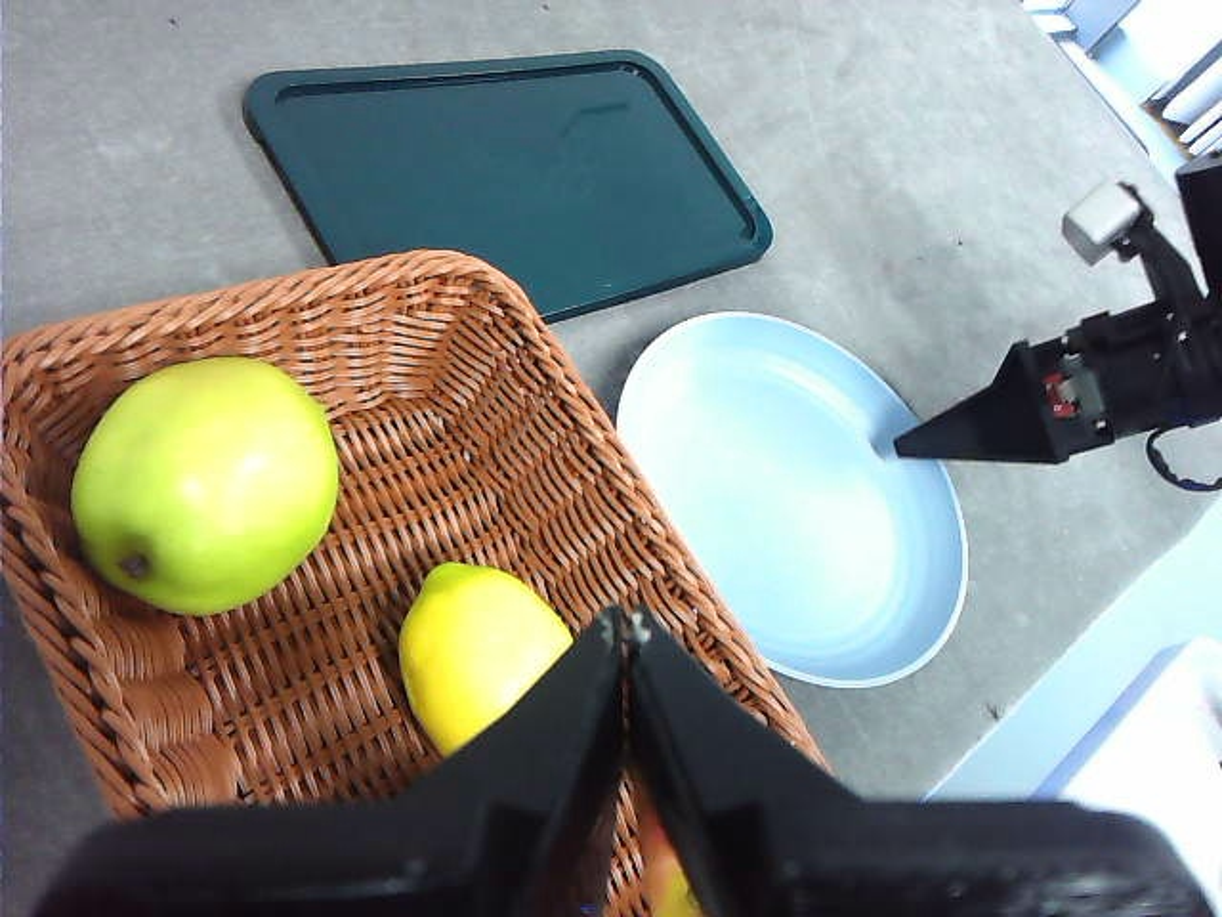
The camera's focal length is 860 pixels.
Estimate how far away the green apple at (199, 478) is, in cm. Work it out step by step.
Actual size ≈ 7.2 cm
Edges: (118, 397), (291, 570)
Size in pixels = √((291 − 118)² + (570 − 397)²) = 245 px
Distance from the camera = focal length × actual size ÷ size in pixels = 860 × 7.2 ÷ 245 = 25.3 cm
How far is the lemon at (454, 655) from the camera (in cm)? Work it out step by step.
Actual size ≈ 5.3 cm
Edges: (409, 702), (526, 584)
Size in pixels = √((526 − 409)² + (702 − 584)²) = 166 px
Distance from the camera = focal length × actual size ÷ size in pixels = 860 × 5.3 ÷ 166 = 27.5 cm
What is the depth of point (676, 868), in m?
0.091
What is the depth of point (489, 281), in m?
0.350
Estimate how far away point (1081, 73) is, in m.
0.893
